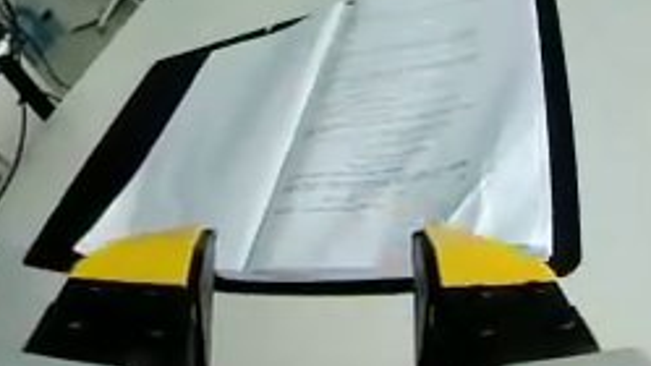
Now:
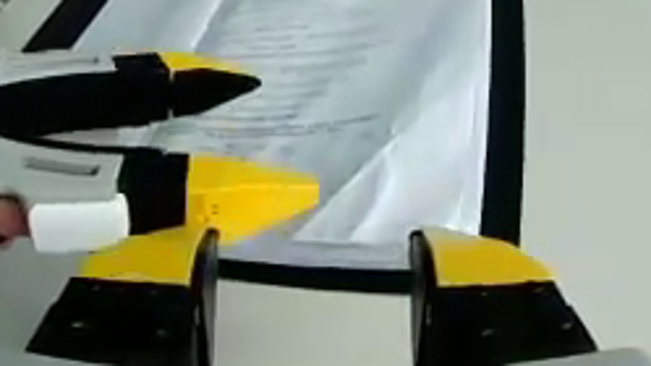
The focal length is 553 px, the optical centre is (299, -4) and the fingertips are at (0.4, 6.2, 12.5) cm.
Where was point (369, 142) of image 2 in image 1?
[465, 182]
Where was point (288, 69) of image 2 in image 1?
[388, 132]
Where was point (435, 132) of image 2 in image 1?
[514, 169]
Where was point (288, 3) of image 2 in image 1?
[377, 79]
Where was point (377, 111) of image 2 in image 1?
[467, 158]
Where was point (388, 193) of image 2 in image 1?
[485, 217]
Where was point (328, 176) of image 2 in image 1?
[435, 211]
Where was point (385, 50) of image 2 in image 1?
[466, 113]
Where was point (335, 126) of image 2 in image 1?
[436, 173]
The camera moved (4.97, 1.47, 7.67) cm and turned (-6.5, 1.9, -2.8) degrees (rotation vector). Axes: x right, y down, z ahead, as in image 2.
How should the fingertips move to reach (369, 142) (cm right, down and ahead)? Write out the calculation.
Match in image 1: (465, 182)
Lens distortion: too large to triangulate
Depth: about 22.2 cm
Right of the camera: about 2.9 cm
Down from the camera: about 6.0 cm
From the fingertips = (right, down, depth) - fingertips = (2.9, 6.0, 22.2) - (0.4, 6.2, 12.5) = (2.5, -0.2, 9.7) cm
Would the fingertips close on that exact spot? no
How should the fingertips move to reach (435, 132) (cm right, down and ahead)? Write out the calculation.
Match in image 1: (514, 169)
Lens distortion: too large to triangulate
Depth: about 21.0 cm
Right of the camera: about 5.4 cm
Down from the camera: about 5.4 cm
From the fingertips = (right, down, depth) - fingertips = (5.4, 5.4, 21.0) - (0.4, 6.2, 12.5) = (5.0, -0.8, 8.5) cm
Would the fingertips close on that exact spot? no
